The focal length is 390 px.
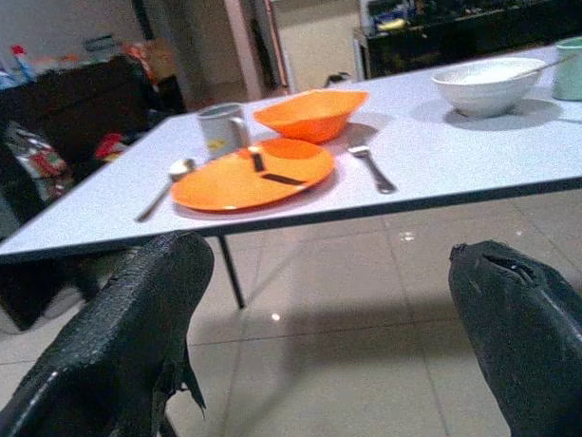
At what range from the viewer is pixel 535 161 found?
0.44 m

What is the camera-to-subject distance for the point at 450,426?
33.22 inches

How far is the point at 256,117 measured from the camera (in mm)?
654

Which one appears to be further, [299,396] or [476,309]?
[299,396]

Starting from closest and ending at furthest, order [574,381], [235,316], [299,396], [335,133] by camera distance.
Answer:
[574,381] < [335,133] < [299,396] < [235,316]

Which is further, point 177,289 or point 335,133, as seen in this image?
point 335,133

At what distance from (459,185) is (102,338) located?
1.386 feet

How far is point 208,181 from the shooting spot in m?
0.56

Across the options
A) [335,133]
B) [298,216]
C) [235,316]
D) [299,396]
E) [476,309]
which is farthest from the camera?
[235,316]

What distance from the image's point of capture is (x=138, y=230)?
0.49 meters

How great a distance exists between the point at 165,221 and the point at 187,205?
0.04 meters

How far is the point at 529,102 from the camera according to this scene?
1.990 ft

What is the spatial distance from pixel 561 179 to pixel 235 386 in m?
0.96

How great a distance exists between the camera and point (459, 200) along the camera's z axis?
1.343ft

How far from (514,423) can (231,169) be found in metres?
0.54

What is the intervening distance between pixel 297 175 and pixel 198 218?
0.14m

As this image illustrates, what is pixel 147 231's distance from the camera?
1.572 feet

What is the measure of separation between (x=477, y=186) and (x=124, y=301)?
0.41 meters

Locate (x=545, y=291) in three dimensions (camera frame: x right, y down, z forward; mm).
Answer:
(45, 13, 67)

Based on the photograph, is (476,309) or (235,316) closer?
(476,309)

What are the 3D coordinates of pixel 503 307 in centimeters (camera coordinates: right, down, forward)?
(4.2, 1.7, 7.4)

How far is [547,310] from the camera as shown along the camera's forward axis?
6.5 centimetres

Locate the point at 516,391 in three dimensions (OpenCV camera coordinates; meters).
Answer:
(0.041, 0.031, 0.068)
